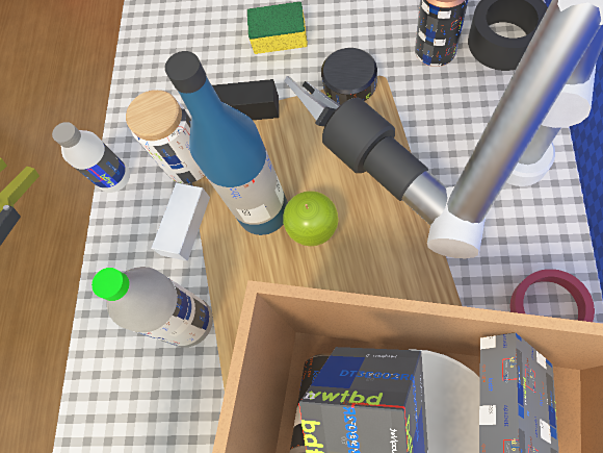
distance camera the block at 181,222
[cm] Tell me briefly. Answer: I'd estimate 66.9 cm.
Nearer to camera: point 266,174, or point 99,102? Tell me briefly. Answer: Point 266,174 is in front.
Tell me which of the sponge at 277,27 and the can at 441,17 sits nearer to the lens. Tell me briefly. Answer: Should be the can.
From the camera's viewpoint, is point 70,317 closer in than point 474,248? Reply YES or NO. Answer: NO
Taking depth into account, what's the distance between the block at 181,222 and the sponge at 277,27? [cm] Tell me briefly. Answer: I'd say 34.5 cm.
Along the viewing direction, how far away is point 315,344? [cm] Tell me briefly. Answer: About 60.7 cm.
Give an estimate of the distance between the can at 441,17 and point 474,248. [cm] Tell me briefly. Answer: I'd say 33.6 cm.
